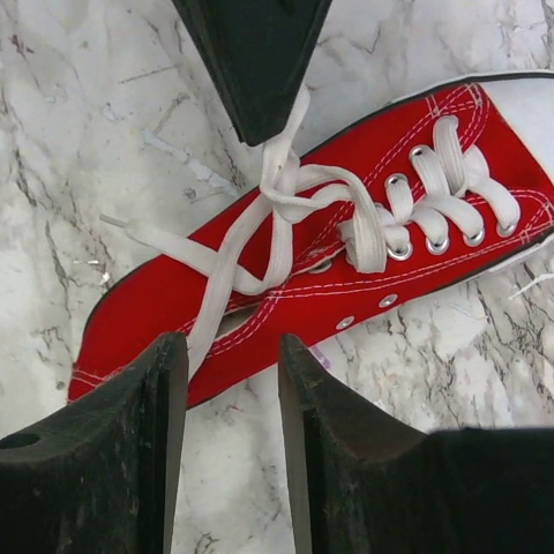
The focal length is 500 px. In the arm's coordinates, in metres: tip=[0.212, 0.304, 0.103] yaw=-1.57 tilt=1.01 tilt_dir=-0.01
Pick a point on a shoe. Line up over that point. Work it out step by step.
Shoe: pixel (444, 187)
Going straight down, the gripper lands at: (232, 344)
Offset right in the image ≈ 0.084 m
Offset up in the image ≈ 0.061 m
Image right, in the arm's axes = (cos(yaw), sin(yaw)) = (cos(-1.57), sin(-1.57)) = (0.001, -1.000)
Image up, in the arm's axes = (-sin(yaw), cos(yaw)) = (1.000, 0.001)
Move = offset right × image right + offset up × image up = 0.084 × (0.001, -1.000) + 0.061 × (1.000, 0.001) = (0.061, -0.084) m
Target = tip + move = (0.212, 0.304) + (0.061, -0.084) = (0.273, 0.220) m
Distance to move = √(0.061² + (-0.084)²) = 0.104 m
Lined up before the move (within 0.02 m)? 0.104 ≥ 0.02, so no
